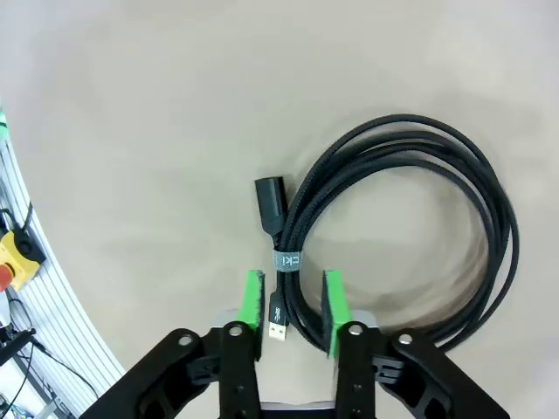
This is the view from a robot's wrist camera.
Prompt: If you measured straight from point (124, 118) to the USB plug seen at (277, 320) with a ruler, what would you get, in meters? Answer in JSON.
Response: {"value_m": 0.172}

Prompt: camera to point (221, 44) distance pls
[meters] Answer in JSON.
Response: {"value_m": 0.167}

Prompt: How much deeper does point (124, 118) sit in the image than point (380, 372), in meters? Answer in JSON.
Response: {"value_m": 0.090}

